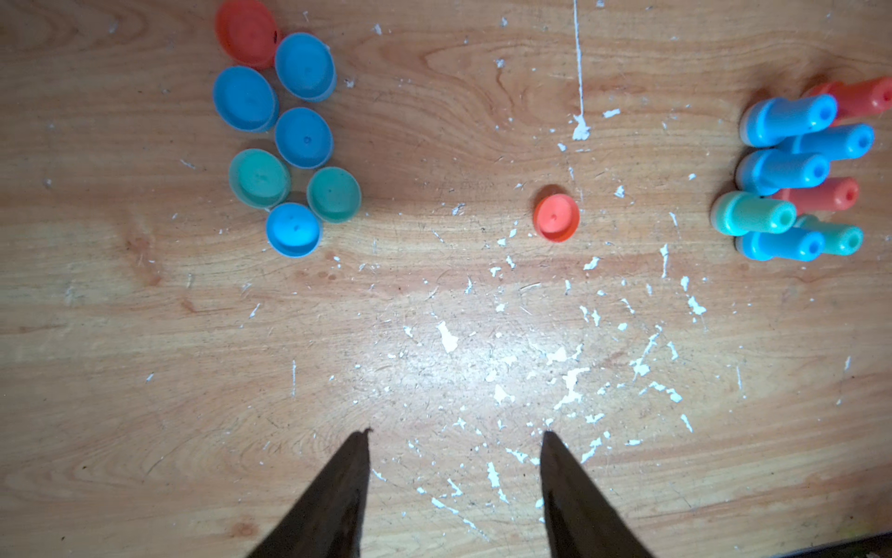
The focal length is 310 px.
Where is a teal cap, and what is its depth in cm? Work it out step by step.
Pixel: (332, 189)
Opposite edges: (315, 213), (352, 176)
Apparent size = √((352 − 315)² + (213 − 176)²) = 52 px
Actual size ≈ 2.7 cm
Distance = focal length × actual size ÷ apparent size = 310 × 2.7 ÷ 52 = 16.1 cm
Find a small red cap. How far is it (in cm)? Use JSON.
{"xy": [246, 28], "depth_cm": 14.4}
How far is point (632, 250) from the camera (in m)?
0.203
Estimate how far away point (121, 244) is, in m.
0.157
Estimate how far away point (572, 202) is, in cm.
18.4
